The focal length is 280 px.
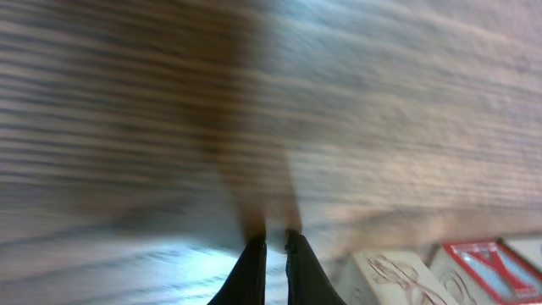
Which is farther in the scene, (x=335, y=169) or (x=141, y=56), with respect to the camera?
(x=335, y=169)

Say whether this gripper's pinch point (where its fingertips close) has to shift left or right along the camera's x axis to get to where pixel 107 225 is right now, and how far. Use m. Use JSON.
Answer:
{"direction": "left", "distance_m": 0.048}

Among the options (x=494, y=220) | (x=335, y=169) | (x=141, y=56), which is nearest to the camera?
(x=141, y=56)

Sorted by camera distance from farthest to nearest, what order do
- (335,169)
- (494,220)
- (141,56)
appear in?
(494,220) → (335,169) → (141,56)

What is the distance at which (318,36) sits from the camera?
6.9 cm

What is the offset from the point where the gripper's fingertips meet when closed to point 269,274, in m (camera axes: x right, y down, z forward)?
(0.000, 0.011, 0.007)

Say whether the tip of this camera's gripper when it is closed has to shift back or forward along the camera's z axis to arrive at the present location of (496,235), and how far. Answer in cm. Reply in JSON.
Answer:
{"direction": "forward", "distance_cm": 2.0}

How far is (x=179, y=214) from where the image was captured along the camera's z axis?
0.275 feet

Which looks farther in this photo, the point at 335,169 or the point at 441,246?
the point at 441,246

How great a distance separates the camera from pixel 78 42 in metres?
0.061

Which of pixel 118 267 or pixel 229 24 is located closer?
pixel 229 24

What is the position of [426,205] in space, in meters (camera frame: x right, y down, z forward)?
(0.057, 0.019, 0.100)

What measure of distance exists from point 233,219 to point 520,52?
0.328ft

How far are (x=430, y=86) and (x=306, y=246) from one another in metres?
0.060

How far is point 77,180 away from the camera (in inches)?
2.91

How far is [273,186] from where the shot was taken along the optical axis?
0.086m

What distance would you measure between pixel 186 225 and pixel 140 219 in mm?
14

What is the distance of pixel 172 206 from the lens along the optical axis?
8.2cm

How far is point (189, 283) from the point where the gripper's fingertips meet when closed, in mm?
31

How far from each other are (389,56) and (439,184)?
0.170ft

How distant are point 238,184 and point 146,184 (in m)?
0.026

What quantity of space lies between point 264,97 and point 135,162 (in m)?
0.039

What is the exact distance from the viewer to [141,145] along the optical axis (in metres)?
0.073

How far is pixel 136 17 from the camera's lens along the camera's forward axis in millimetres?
60

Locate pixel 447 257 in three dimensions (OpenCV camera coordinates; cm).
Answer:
(7.0, 4.1, 10.8)

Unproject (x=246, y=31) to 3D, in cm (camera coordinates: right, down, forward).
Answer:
(-0.6, -2.9, 6.5)

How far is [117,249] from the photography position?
8.5 cm
